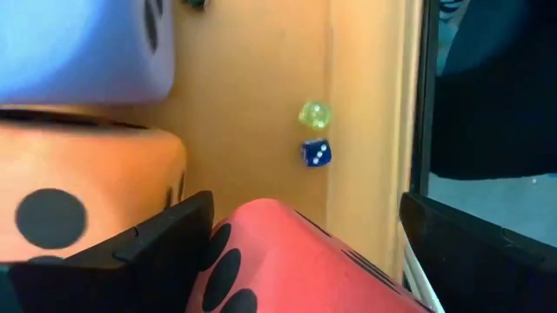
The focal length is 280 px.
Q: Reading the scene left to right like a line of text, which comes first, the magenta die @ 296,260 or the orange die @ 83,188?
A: The orange die.
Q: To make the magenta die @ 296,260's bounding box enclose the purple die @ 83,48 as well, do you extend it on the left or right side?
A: Left.
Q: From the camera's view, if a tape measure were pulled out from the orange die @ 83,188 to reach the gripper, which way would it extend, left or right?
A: Right.
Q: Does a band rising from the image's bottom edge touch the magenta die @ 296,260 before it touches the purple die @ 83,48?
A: Yes.
